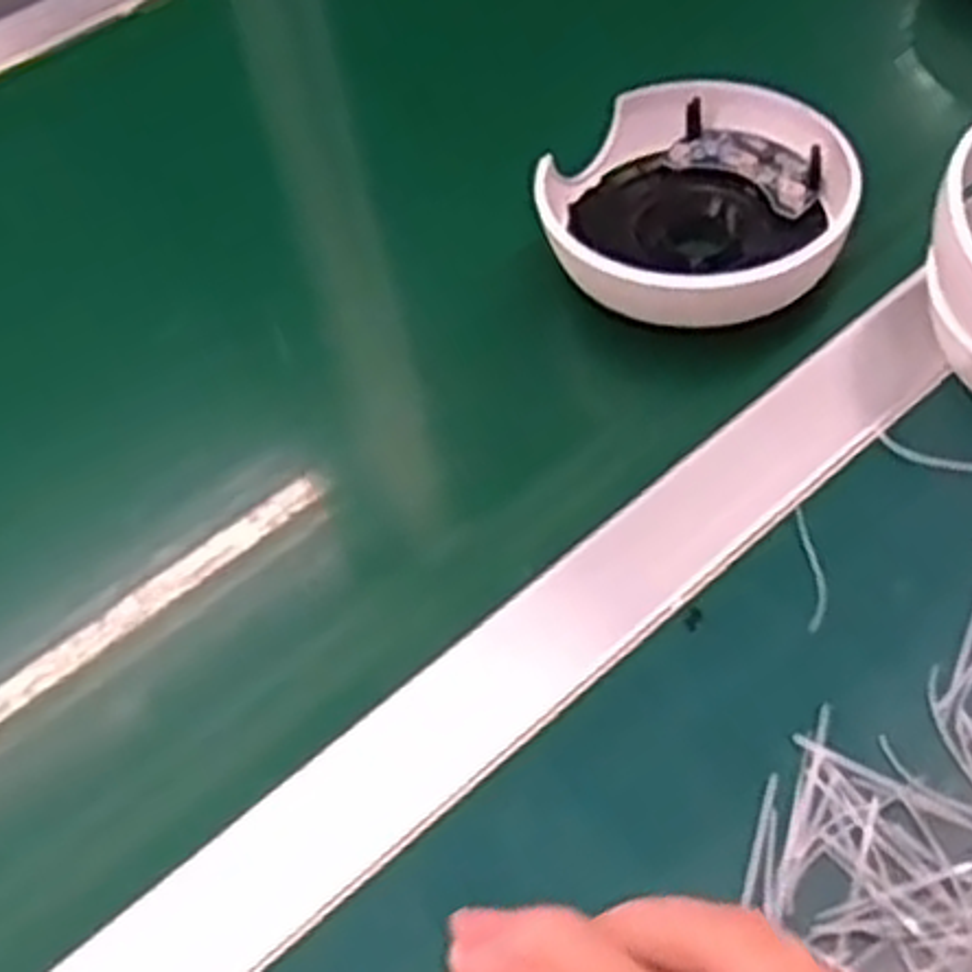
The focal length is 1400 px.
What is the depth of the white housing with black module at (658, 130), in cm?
52.6
